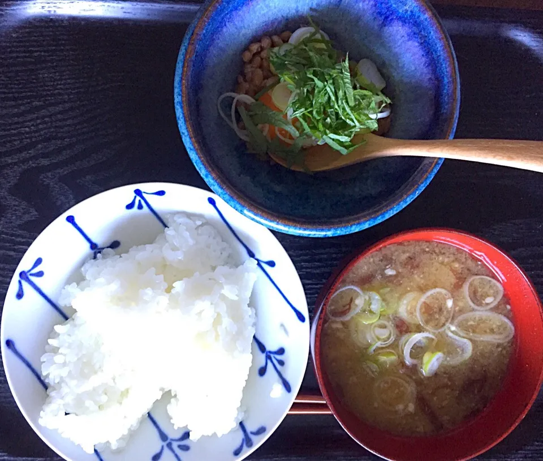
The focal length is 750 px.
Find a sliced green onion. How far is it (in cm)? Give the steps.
Pixel: (484, 327)
Edge pixels: (453, 323), (514, 330)
Size in pixels = √((514 − 453)² + (330 − 323)²) = 61 px
Physical size ≈ 3.1 cm
Distance from the camera = focal length × physical size ÷ size in pixels = 750 × 3.1 ÷ 61 = 38.1 cm
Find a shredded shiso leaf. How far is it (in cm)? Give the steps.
Pixel: (316, 99)
Edge pixels: (249, 134), (360, 76)
Size in pixels = √((360 − 249)² + (134 − 76)²) = 125 px
Physical size ≈ 5.7 cm
Distance from the camera = focal length × physical size ÷ size in pixels = 750 × 5.7 ÷ 125 = 34.2 cm
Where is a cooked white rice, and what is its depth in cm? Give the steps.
Pixel: (153, 339)
Edge pixels: (60, 431), (253, 259)
Size in pixels = √((253 − 60)² + (431 − 259)²) = 259 px
Physical size ≈ 12.2 cm
Distance from the camera = focal length × physical size ÷ size in pixels = 750 × 12.2 ÷ 259 = 35.3 cm
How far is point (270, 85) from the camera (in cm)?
34.9
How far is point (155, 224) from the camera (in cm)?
36.6
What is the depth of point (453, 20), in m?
0.382
